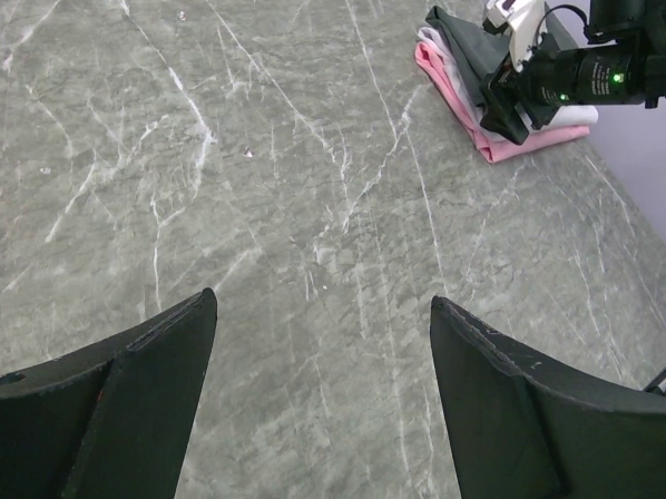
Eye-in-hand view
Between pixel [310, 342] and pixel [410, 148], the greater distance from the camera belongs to pixel [410, 148].
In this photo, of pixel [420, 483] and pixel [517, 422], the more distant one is pixel [420, 483].
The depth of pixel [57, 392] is 6.8 centimetres.
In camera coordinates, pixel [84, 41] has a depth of 43.5 centimetres.
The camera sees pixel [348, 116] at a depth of 53.1 centimetres.
